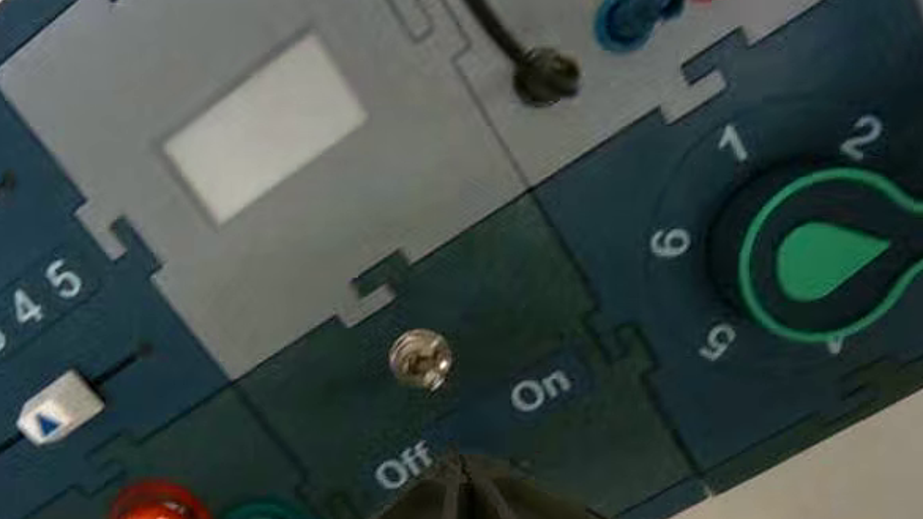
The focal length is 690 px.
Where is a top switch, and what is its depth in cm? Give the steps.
Pixel: (422, 360)
Edge pixels: (390, 351), (452, 366)
Apparent size = √((452 - 390)² + (366 - 351)²) = 64 px
Physical size ≈ 1.8 cm
Depth = focal length · physical size / apparent size = 690 · 1.8 / 64 = 19.4 cm
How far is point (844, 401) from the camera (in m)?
0.198
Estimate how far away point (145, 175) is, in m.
0.181
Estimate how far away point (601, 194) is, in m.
0.180
